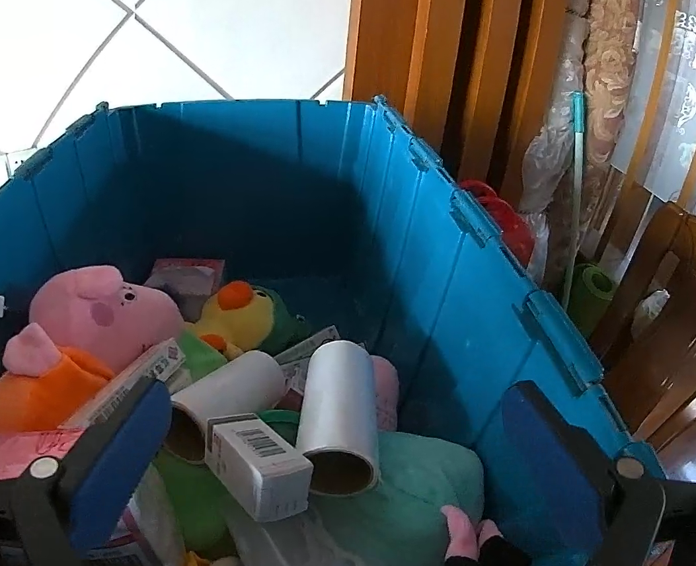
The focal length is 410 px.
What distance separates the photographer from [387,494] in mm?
197

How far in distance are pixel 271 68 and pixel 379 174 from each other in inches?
17.92

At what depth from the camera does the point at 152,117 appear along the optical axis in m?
0.48

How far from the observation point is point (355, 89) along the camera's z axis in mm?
731

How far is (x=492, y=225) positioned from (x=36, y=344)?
305 mm

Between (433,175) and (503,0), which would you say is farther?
(503,0)

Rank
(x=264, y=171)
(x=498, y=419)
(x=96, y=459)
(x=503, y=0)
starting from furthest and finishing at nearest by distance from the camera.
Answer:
(x=503, y=0)
(x=264, y=171)
(x=498, y=419)
(x=96, y=459)

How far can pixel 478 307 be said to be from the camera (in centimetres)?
24.9

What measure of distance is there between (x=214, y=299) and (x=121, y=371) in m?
0.27

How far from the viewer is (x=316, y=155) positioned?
0.56 meters

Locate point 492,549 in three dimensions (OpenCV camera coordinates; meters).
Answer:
(0.075, 0.137, 0.167)

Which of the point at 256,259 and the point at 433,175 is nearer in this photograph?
the point at 433,175

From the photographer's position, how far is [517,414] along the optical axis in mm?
102

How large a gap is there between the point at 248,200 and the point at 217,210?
1.97 inches

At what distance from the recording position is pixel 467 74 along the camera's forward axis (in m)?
0.76

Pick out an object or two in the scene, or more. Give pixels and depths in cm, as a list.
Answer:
- blue bin (493, 321): 23.2 cm
- yellow-and-green duck plush (245, 311): 47.6 cm
- green plush (400, 486): 19.8 cm
- white barcoded box (258, 457): 17.6 cm

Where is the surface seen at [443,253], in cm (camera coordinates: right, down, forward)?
(7.3, -2.2, 30.4)

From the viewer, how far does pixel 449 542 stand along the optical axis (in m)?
0.18
